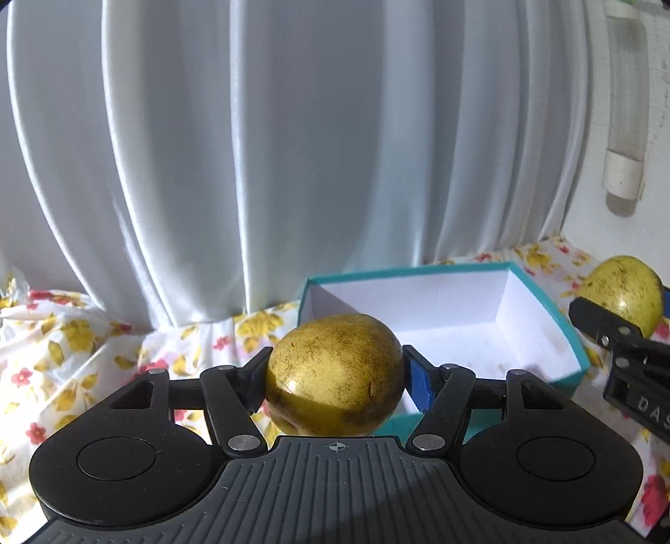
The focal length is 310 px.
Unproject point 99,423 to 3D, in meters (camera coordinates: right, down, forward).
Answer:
(-0.059, 0.037, 0.054)

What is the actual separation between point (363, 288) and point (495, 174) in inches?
12.87

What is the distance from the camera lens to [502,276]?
388 millimetres

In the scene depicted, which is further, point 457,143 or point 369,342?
point 457,143

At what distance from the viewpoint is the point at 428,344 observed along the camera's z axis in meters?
0.41

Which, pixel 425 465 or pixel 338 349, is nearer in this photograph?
pixel 425 465

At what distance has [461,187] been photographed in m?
0.49

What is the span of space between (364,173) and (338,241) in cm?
11.5

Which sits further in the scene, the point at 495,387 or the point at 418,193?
the point at 418,193

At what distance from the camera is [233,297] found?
0.48 metres

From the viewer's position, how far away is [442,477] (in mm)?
49

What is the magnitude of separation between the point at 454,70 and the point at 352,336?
18.06 inches

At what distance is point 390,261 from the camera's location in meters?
0.54

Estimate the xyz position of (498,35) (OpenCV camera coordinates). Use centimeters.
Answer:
(25.5, -37.7, 33.1)

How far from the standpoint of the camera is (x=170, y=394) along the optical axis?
0.08m

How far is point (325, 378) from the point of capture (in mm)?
102

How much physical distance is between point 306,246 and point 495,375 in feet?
1.07
